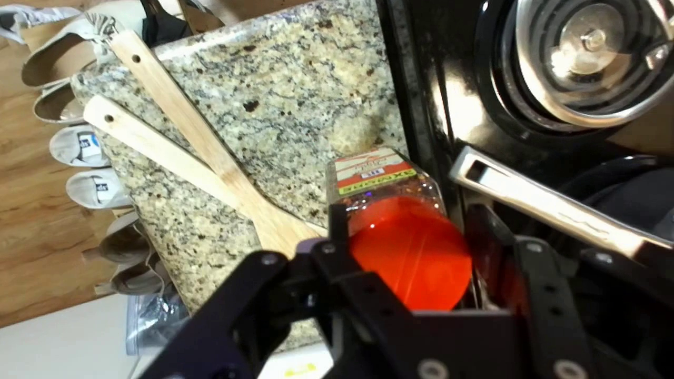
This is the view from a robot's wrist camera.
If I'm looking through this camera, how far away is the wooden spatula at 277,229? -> It's 38.8 cm away.
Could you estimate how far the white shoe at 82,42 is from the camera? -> About 64.4 cm from the camera.
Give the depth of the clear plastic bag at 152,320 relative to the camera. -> Estimated at 76.1 cm.
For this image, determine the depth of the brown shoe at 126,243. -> It's roughly 71.3 cm from the lens.
